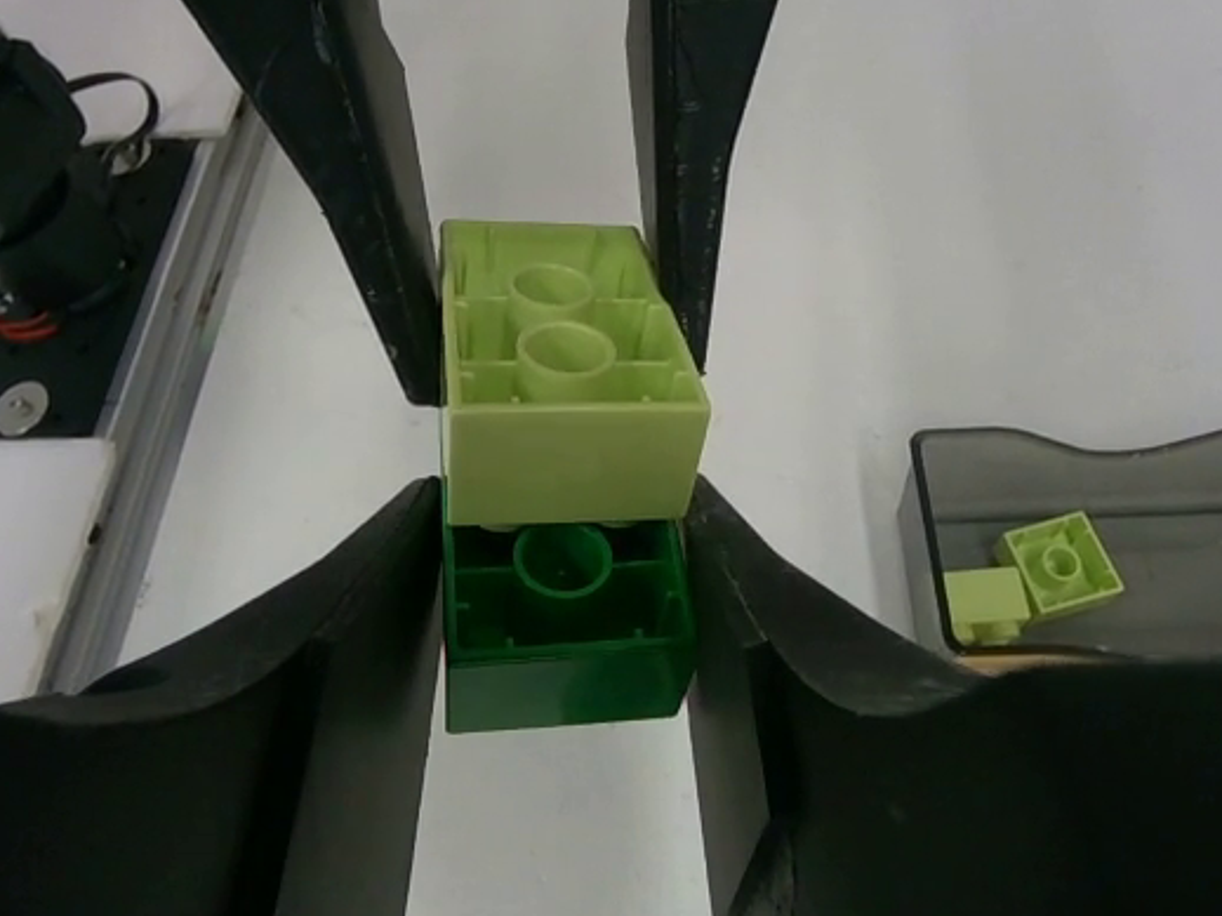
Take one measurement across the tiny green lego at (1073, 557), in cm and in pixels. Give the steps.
Real span ≈ 3.1 cm
Endpoints: (1026, 583), (1100, 543)
Apparent span = √((1100 - 1026)² + (583 - 543)²) = 84 px
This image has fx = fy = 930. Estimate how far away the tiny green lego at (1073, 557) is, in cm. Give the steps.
Depth = focal length · real span / apparent span = 930 · 3.1 / 84 = 34.3 cm
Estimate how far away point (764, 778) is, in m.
0.067
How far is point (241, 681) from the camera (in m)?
0.071
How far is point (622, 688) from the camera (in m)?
0.122
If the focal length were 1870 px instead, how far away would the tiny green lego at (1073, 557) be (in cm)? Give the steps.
Depth = focal length · real span / apparent span = 1870 · 3.1 / 84 = 69.0 cm
